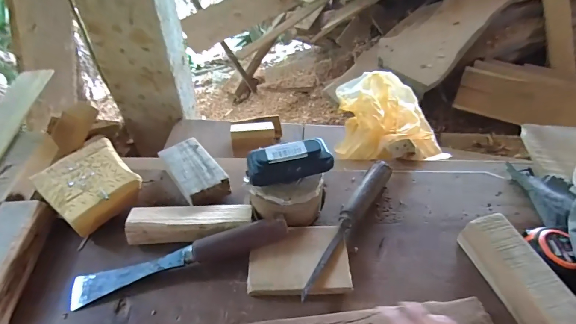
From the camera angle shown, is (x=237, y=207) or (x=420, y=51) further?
(x=420, y=51)

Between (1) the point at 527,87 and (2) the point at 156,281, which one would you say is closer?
(2) the point at 156,281

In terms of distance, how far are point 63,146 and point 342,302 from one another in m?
0.56

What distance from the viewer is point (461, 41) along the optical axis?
1.63 meters

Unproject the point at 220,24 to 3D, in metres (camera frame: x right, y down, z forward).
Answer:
(-0.372, -0.759, 1.803)

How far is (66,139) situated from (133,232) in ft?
0.99

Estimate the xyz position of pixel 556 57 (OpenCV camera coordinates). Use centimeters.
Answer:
(148.6, -57.6, 180.5)

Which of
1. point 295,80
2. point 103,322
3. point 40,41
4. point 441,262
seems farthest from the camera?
point 295,80

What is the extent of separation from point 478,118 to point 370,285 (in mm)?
1657

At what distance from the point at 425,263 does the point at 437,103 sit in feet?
5.41

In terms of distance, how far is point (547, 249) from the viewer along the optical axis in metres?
0.38

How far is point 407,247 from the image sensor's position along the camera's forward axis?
0.43 meters

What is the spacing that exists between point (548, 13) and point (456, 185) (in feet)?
6.39

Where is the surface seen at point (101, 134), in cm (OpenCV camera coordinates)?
(-40.0, -5.8, 70.2)

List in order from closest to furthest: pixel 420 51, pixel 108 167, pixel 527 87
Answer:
pixel 108 167, pixel 527 87, pixel 420 51

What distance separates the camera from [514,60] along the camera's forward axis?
1873 mm

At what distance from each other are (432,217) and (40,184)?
0.55m

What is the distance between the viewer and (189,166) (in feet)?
1.59

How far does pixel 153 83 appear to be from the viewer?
70.2cm

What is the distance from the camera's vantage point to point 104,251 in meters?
0.44

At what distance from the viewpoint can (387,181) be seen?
490 mm

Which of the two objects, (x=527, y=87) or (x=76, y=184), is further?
(x=527, y=87)

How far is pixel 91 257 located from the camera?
0.43 m
